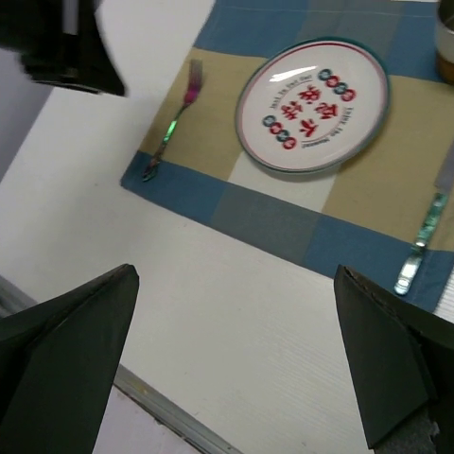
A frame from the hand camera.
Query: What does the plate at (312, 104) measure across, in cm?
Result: 19.7 cm
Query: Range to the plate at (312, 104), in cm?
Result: 48.7 cm
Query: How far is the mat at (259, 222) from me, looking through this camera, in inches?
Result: 18.4 in
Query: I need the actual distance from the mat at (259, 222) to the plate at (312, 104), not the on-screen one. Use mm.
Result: 172 mm
